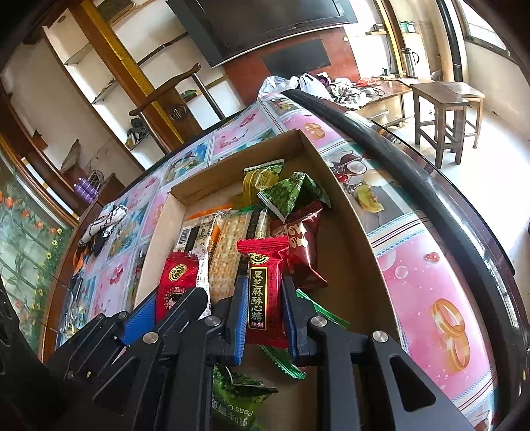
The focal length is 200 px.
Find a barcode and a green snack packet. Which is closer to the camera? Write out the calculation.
Barcode: pixel (185, 234), depth ≈ 21.7 cm
Green snack packet: pixel (297, 190), depth ≈ 16.6 cm
Comparison: 16.6 < 21.7
Answer: green snack packet
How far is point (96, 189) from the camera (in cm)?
125.7
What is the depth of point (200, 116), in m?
1.333
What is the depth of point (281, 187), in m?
0.178
